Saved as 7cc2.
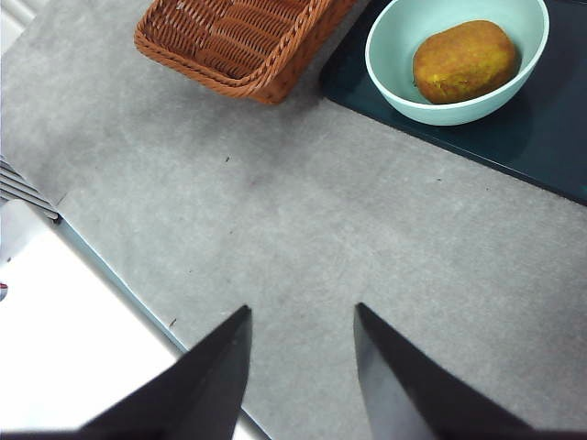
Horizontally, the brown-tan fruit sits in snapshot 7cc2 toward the right.
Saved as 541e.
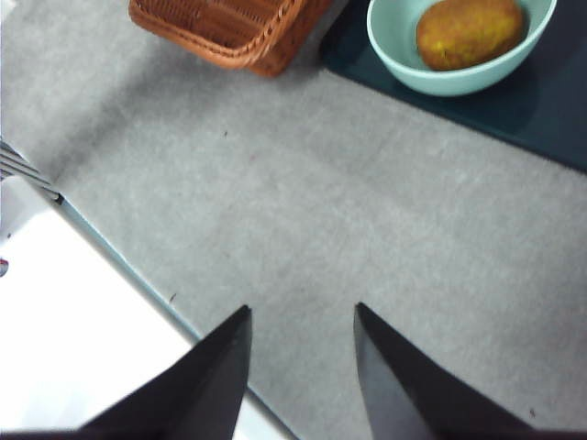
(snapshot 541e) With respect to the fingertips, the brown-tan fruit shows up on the right side of the frame.
